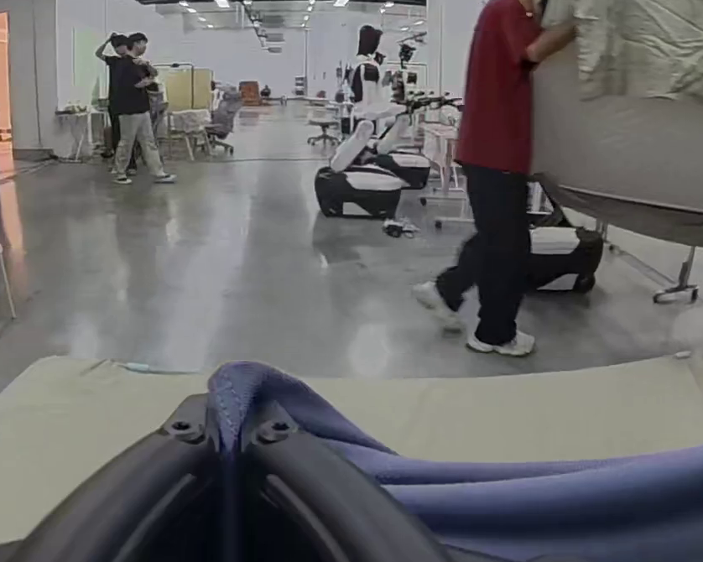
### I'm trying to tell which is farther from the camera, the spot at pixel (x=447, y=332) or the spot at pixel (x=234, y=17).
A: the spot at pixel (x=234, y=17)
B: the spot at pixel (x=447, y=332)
A

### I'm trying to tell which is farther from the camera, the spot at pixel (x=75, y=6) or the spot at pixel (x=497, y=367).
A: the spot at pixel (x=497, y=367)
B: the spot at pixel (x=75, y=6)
B

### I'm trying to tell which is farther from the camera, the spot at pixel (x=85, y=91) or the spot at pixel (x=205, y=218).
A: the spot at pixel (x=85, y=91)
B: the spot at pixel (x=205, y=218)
A

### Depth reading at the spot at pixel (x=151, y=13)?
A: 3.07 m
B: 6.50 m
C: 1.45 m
B

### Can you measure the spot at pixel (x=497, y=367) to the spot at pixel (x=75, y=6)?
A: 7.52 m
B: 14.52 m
A

